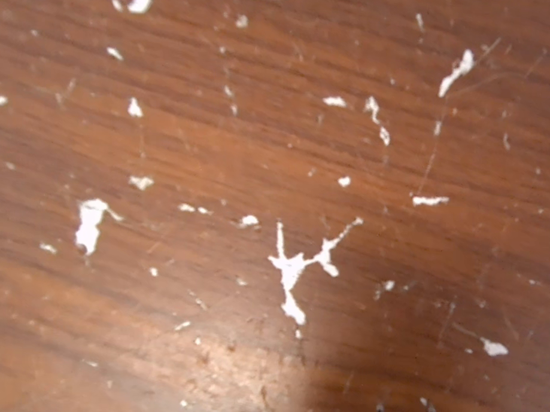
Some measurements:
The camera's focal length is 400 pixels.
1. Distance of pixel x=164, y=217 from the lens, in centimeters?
12.3 cm
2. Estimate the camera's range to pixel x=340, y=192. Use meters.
0.111 m
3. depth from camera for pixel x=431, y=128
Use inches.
4.2 in
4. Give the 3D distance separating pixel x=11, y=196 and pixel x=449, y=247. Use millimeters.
122 mm
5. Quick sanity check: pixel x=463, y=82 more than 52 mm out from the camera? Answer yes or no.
yes
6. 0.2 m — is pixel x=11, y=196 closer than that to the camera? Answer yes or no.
yes
